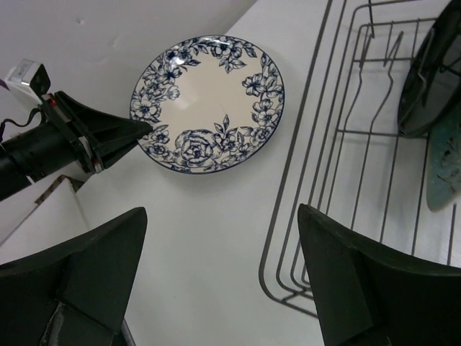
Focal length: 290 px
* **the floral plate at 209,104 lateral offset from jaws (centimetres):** 2.5 to the left
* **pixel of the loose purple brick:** no loose purple brick visible
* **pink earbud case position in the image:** not visible
